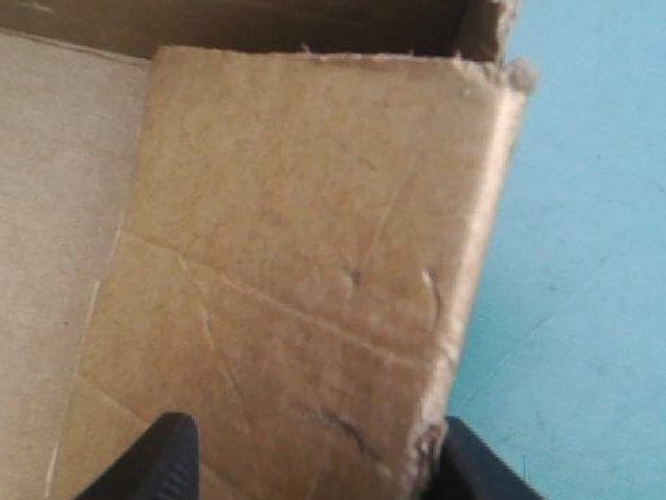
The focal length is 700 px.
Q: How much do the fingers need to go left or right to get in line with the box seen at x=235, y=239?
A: 1.5 centimetres to the left
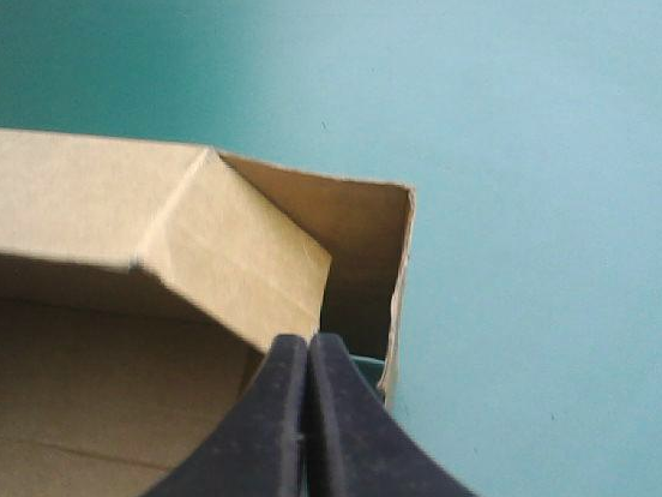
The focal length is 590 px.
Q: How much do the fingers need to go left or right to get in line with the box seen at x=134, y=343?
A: 11.6 centimetres to the left
